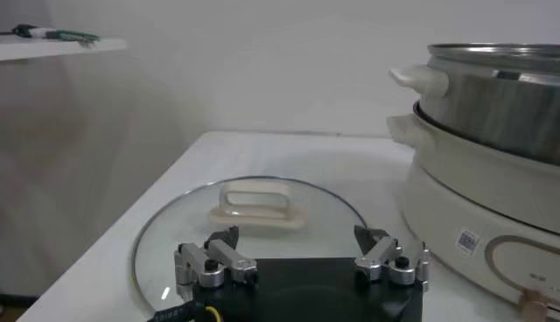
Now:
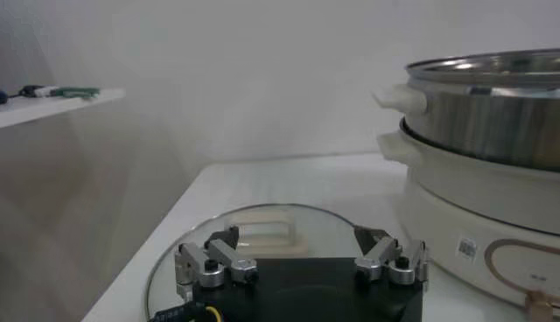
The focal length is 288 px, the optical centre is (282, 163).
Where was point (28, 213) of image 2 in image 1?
[19, 161]
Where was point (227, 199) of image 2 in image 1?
[223, 168]
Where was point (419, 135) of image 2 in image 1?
[434, 120]
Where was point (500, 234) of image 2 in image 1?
[504, 230]
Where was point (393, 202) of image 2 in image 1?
[393, 188]
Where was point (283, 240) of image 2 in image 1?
[278, 213]
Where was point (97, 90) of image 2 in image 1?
[97, 37]
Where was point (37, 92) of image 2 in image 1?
[32, 32]
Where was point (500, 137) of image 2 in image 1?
[525, 129]
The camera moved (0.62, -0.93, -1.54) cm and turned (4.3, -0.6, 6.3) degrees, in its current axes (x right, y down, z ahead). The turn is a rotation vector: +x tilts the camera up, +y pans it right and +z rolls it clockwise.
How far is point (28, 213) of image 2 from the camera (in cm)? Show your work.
Match in image 1: (19, 161)
Lens distortion: small
Without the rotation = (19, 161) rotated by (-4.3, 0.6, -6.3) degrees = (25, 211)
Shift in x = 25 − 28 = -3 px, too small to triangulate
Depth by eye ≈ 82.0 cm
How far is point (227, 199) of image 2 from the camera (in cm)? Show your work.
Match in image 1: (223, 168)
Lens distortion: small
Without the rotation = (223, 168) rotated by (-4.3, 0.6, -6.3) degrees = (228, 196)
Shift in y = 196 − 199 = -3 px, too small to triangulate
Depth by eye ≈ 54.1 cm
